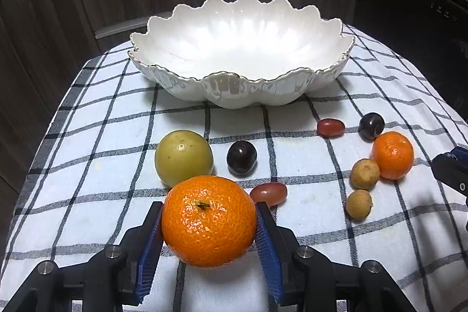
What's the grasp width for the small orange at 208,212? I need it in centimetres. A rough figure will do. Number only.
4

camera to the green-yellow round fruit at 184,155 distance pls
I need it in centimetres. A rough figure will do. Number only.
17

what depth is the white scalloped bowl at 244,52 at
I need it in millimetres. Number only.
335

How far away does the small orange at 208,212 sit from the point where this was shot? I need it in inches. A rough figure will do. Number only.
4

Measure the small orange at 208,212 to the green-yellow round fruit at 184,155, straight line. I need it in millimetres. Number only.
82

